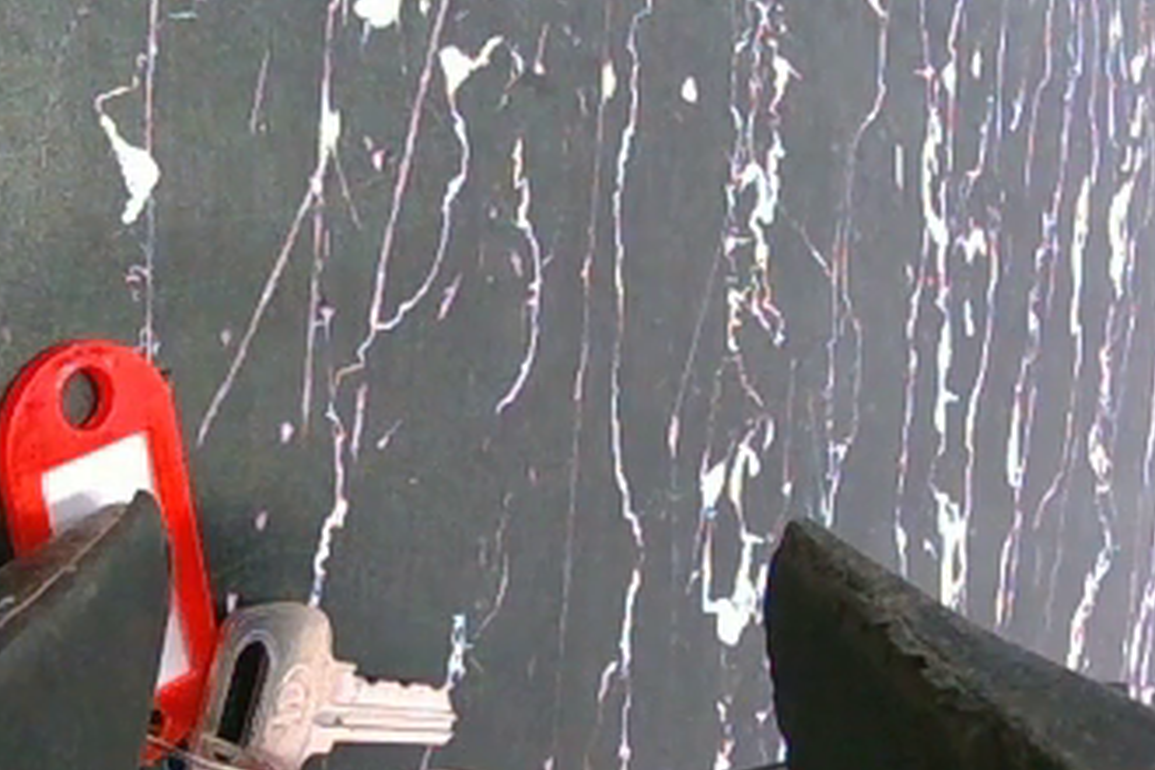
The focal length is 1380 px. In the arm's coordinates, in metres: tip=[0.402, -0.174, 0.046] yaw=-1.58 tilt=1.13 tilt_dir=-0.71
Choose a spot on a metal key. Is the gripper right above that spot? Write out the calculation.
Metal key: pixel (281, 701)
Spot straight below the gripper: (254, 508)
Error right in the image ~ -0.003 m
Error up in the image ~ -0.022 m
Image right, in the arm's axes = (cos(yaw), sin(yaw)) = (cos(-1.58), sin(-1.58)) = (-0.009, -1.000)
Image up, in the arm's axes = (-sin(yaw), cos(yaw)) = (1.000, -0.009)
Move = error right * image right + error up * image up = -0.003 * (-0.009, -1.000) + (-0.022) * (1.000, -0.009) = (-0.022, 0.003) m
New position = tip + move = (0.402, -0.174) + (-0.022, 0.003) = (0.380, -0.171) m
Length of the move = sqrt((-0.022)**2 + 0.003**2) = 0.022 m
Lined up (within 0.02 m)? 0.022 >= 0.02, so no
